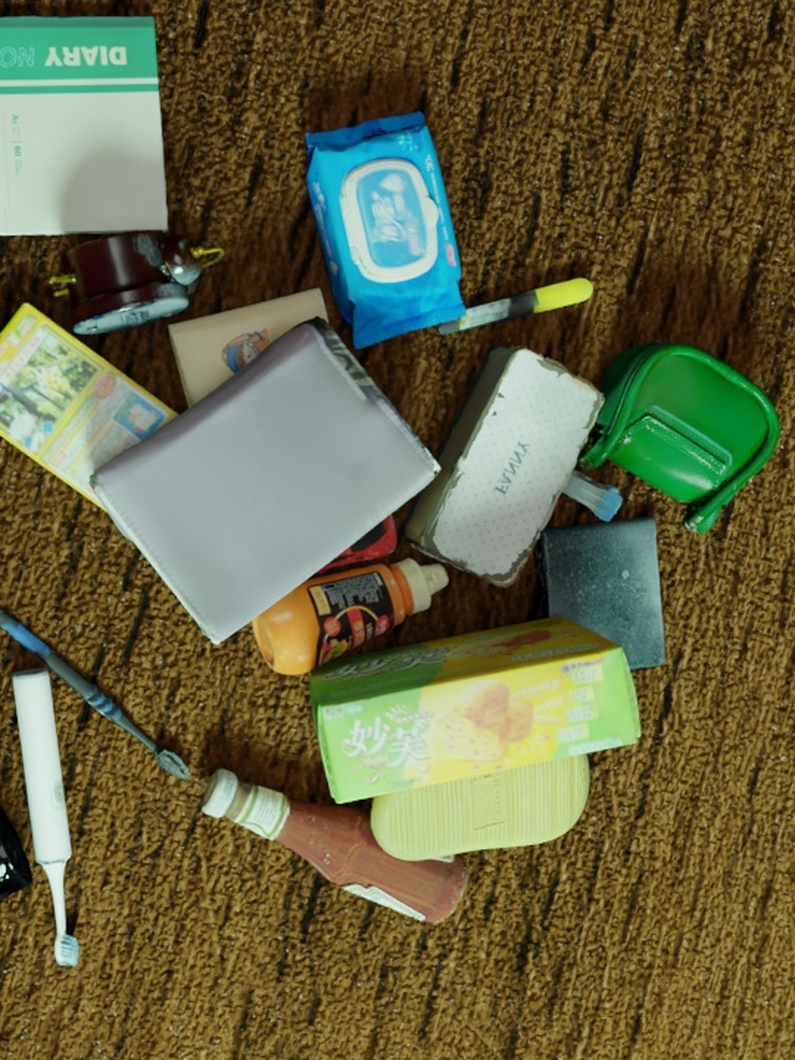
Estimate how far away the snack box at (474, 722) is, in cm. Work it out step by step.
Edges: (317, 736), (631, 673)
Physical span ≈ 22.6 cm
Span in the image = √((631 − 317)² + (736 − 673)²) = 320 px
Focal length ≈ 1350 px
Distance = focal length × physical span ÷ span in the image = 1350 × 22.6 ÷ 320 = 95.3 cm
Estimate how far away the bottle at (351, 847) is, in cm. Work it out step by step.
Edges: (210, 780), (457, 904)
Physical span ≈ 20.7 cm
Span in the image = √((457 − 210)² + (904 − 780)²) = 276 px
Distance = focal length × physical span ÷ span in the image = 1350 × 20.7 ÷ 276 = 101.2 cm
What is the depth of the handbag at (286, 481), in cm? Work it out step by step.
Edges: (148, 563), (382, 390)
Physical span ≈ 20.2 cm
Span in the image = √((382 − 148)² + (563 − 390)²) = 291 px
Distance = focal length × physical span ÷ span in the image = 1350 × 20.2 ÷ 291 = 93.7 cm
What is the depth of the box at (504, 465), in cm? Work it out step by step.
Edges: (555, 361), (453, 567)
Physical span ≈ 17.1 cm
Span in the image = √((555 − 453)² + (567 − 361)²) = 230 px
Distance = focal length × physical span ÷ span in the image = 1350 × 17.1 ÷ 230 = 100.4 cm
